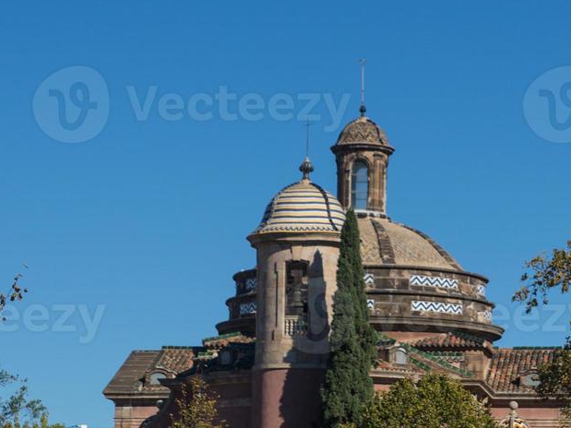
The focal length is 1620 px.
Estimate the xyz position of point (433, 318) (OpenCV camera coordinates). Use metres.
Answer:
(4.99, 3.54, 54.95)

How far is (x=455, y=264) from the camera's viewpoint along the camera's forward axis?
57.8m

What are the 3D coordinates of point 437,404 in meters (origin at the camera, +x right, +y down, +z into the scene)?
(3.90, 4.87, 41.67)

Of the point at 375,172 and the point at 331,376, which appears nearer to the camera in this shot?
the point at 331,376

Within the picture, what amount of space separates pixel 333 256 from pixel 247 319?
10.4 metres

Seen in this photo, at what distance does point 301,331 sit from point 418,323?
9.29 m

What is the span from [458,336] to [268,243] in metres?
9.72

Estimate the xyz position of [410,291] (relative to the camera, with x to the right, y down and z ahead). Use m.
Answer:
(4.24, 2.66, 55.36)

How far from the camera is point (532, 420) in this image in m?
51.6

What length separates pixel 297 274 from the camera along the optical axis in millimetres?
46701

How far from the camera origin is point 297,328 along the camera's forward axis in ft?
151

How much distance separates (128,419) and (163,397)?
160 centimetres

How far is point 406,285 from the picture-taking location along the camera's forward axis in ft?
182

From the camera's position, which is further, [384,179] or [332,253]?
[384,179]

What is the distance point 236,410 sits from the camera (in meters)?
47.1

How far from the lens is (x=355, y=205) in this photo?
59.9m

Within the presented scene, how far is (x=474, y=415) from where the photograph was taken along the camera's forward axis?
4200 cm

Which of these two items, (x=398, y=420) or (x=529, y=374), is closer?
(x=398, y=420)

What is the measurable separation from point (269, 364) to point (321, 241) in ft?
12.5

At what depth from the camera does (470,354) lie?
169ft

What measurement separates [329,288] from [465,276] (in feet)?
38.5
